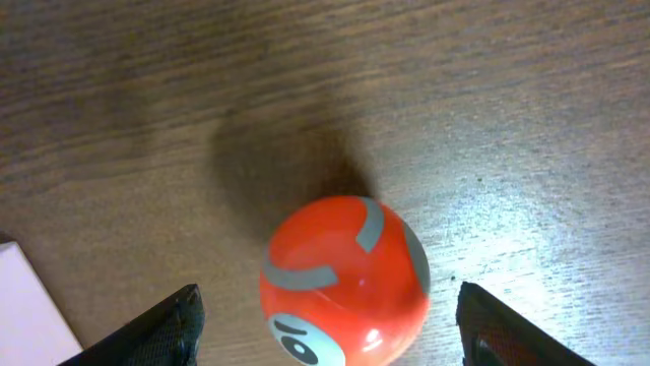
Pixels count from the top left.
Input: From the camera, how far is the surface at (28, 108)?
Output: About 13.2 centimeters.
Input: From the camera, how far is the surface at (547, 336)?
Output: About 6.3 centimeters.
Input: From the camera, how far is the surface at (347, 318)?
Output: About 9.2 centimeters.
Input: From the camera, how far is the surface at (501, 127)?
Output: About 13.2 centimeters.
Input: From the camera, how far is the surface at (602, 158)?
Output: About 13.5 centimeters.
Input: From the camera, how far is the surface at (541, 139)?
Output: About 13.3 centimeters.
